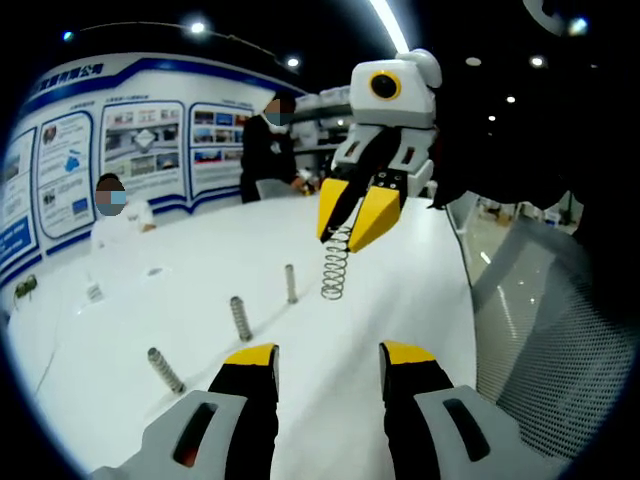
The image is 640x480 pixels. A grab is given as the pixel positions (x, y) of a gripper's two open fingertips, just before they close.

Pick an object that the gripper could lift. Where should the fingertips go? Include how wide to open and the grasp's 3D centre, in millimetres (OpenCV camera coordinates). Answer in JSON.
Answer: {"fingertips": [[218, 320], [264, 320]], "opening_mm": 57, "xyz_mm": [-95, 86, 217]}

